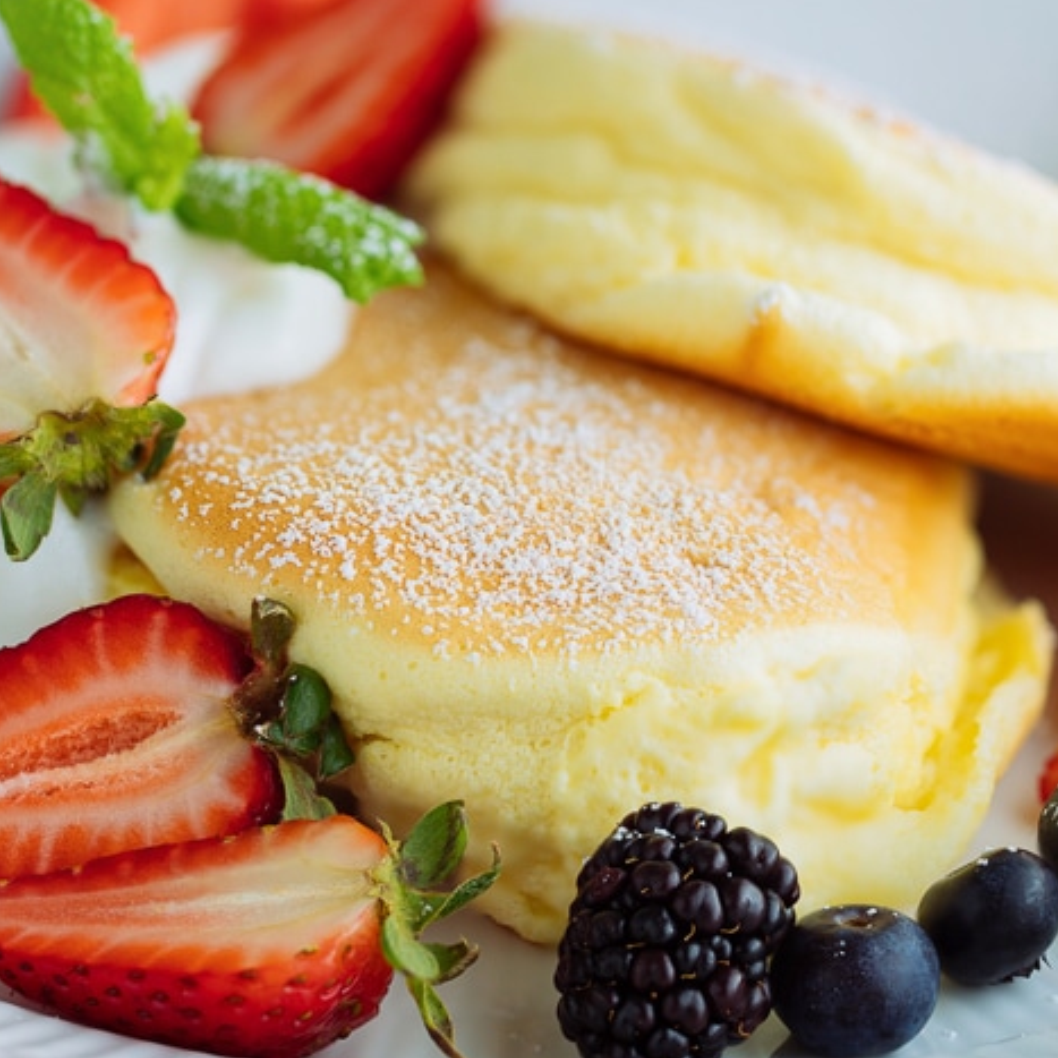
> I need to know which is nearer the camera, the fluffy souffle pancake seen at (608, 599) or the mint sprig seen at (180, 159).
fluffy souffle pancake
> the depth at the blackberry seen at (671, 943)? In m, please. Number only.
0.220
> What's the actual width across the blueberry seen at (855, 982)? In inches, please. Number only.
0.6
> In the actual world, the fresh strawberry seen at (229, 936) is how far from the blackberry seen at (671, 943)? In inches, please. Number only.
1.5
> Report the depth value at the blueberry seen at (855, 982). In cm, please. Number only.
22.4
